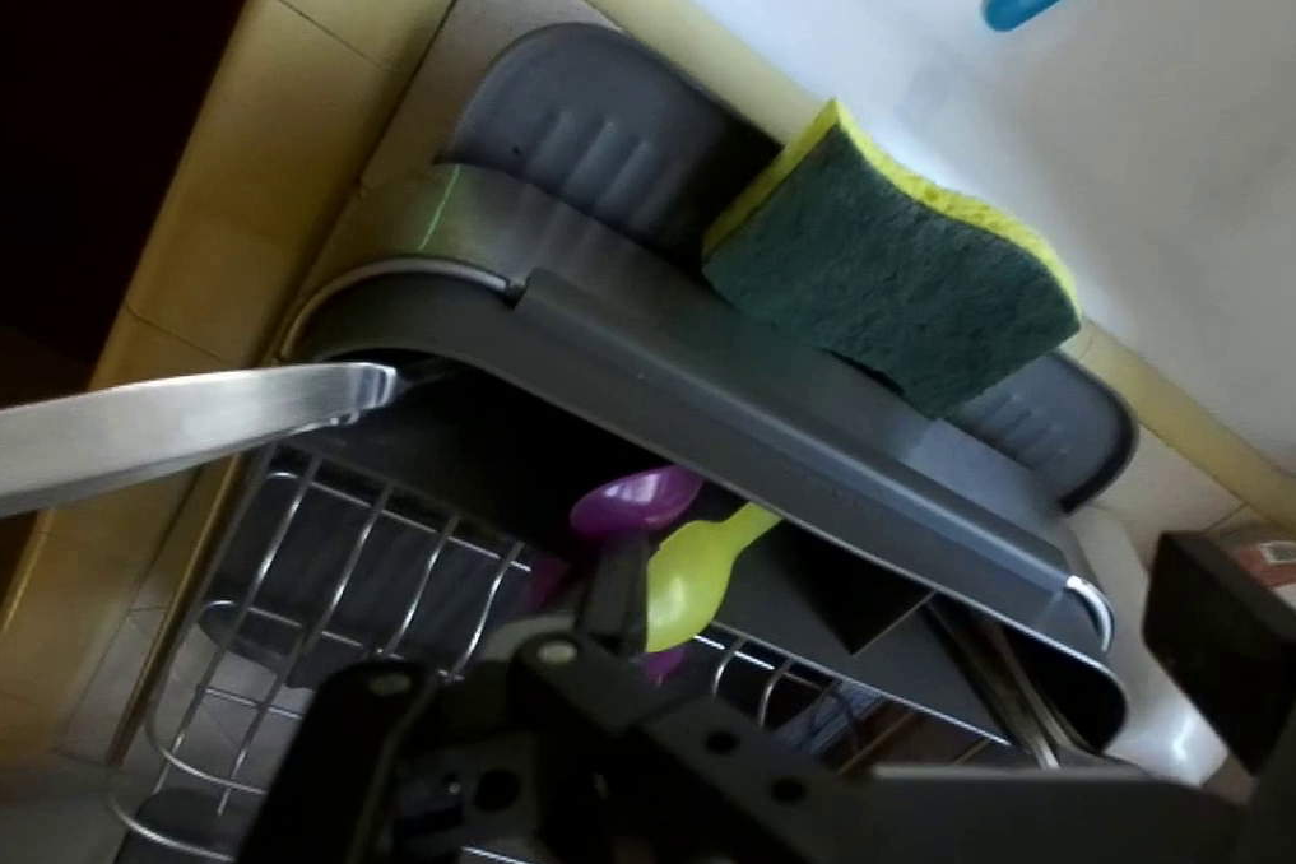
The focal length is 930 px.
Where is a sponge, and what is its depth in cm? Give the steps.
Position in the image: (888, 269)
Edges: (753, 182), (1026, 363)
Size in the image = √((1026 - 753)² + (363 - 182)²) = 328 px
Physical size ≈ 11.6 cm
Depth = focal length · physical size / size in the image = 930 · 11.6 / 328 = 32.9 cm
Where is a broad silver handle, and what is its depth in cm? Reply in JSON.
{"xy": [138, 437], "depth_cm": 20.3}
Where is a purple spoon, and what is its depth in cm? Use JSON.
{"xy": [640, 501], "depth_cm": 25.3}
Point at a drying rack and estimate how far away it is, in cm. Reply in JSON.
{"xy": [684, 384], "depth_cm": 27.6}
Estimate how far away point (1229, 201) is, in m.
0.563
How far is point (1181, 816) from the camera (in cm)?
9.0
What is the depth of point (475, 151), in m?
0.309
